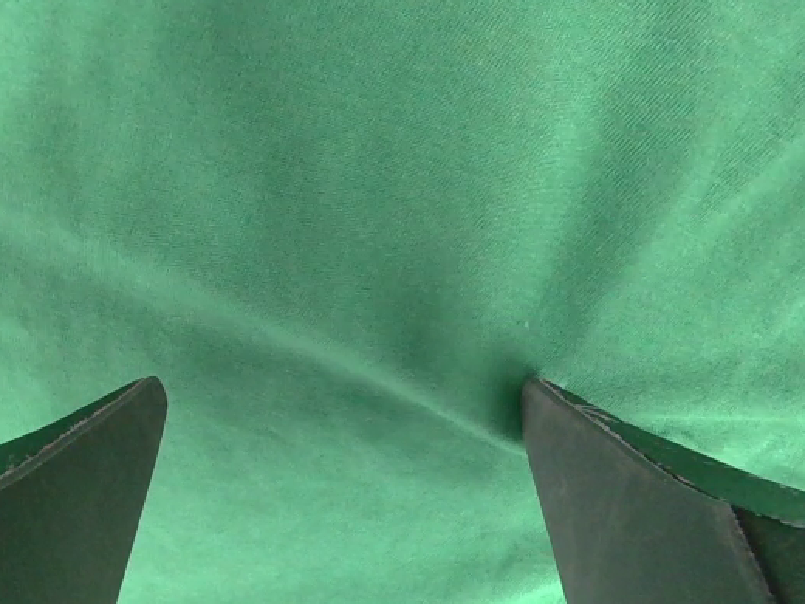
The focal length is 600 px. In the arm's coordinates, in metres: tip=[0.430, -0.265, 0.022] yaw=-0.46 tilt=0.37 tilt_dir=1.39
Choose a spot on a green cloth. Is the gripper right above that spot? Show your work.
Green cloth: at (358, 185)
Spot straight below the gripper: (324, 384)
Offset right in the image ≈ 0.007 m
Offset up in the image ≈ 0.051 m
Image right, in the arm's axes = (cos(yaw), sin(yaw)) = (cos(-0.46), sin(-0.46)) = (0.896, -0.444)
Image up, in the arm's axes = (-sin(yaw), cos(yaw)) = (0.444, 0.896)
Move = offset right · image right + offset up · image up = 0.007 · (0.896, -0.444) + 0.051 · (0.444, 0.896) = (0.029, 0.043) m
New position = tip + move = (0.430, -0.265) + (0.029, 0.043) = (0.459, -0.222) m
Distance to move = √(0.029² + 0.043²) = 0.052 m
Lined up (within 0.02 m)? 0.052 ≥ 0.02, so no
